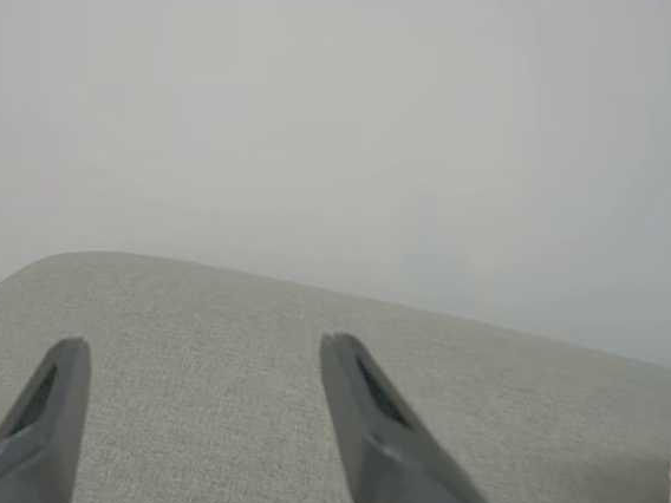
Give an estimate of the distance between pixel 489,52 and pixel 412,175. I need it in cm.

12.9 centimeters.

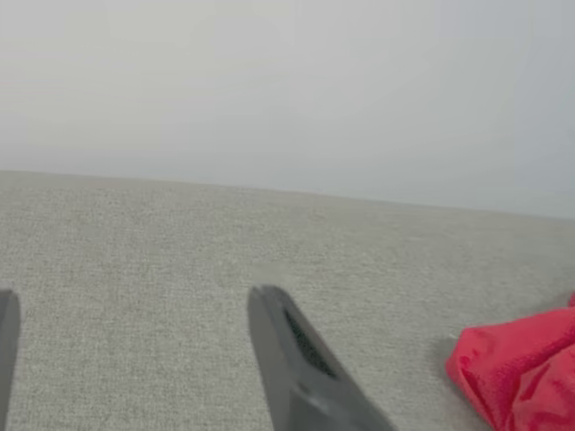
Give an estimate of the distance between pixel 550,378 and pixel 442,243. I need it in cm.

18.8 centimeters.

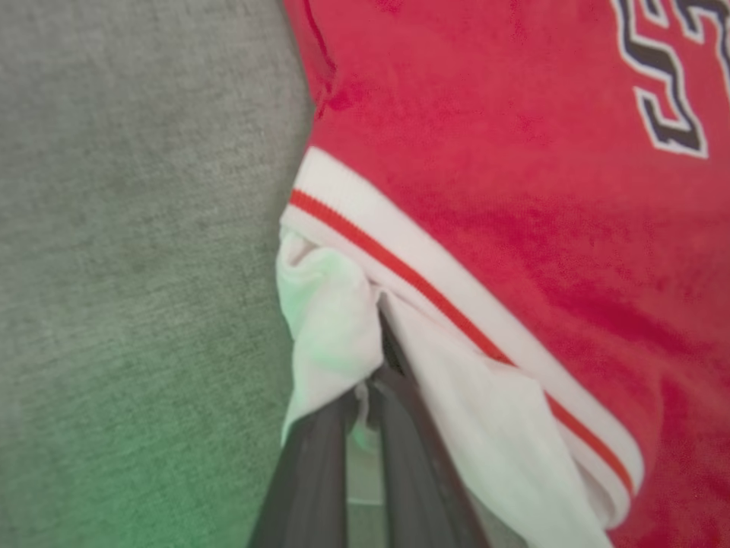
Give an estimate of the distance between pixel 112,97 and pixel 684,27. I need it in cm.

21.3 centimeters.

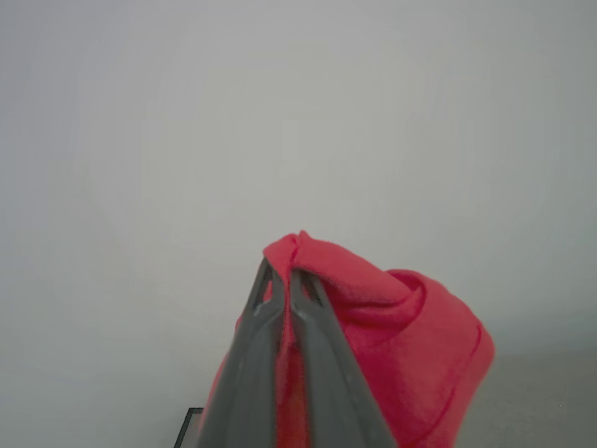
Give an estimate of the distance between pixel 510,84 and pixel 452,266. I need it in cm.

29.5 centimeters.

